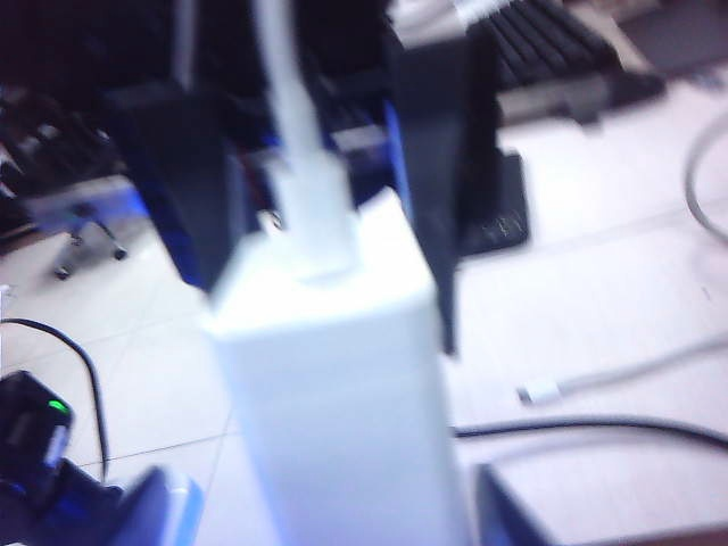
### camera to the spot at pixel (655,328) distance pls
14.5 in

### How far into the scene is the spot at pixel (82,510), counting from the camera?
15.5 in

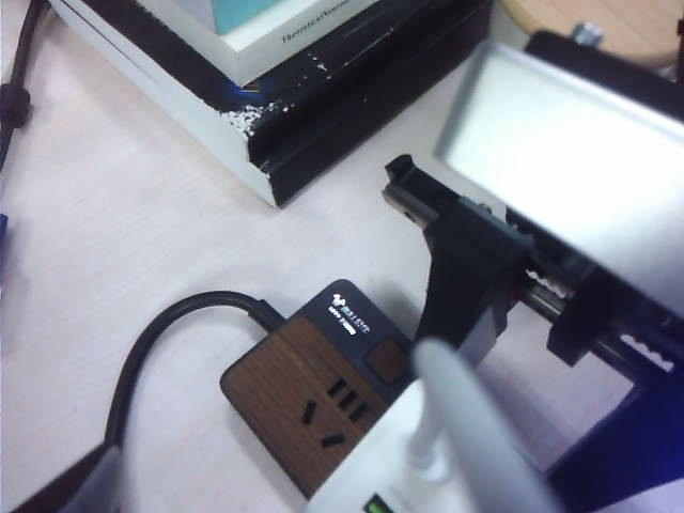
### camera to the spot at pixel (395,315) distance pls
9.6 in

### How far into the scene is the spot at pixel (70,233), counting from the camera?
10.1 in

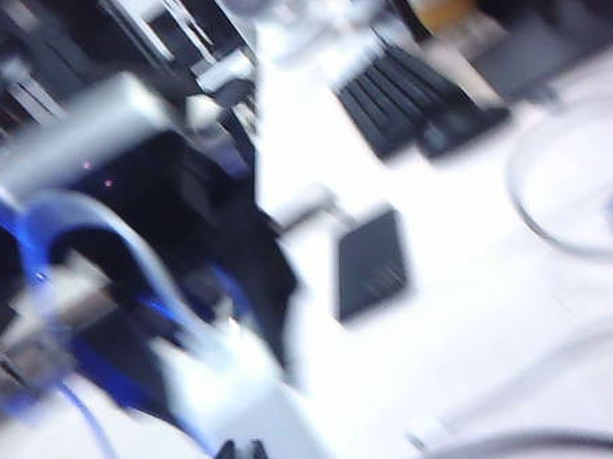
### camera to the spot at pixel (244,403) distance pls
7.9 in

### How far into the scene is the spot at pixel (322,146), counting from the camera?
40.4 in

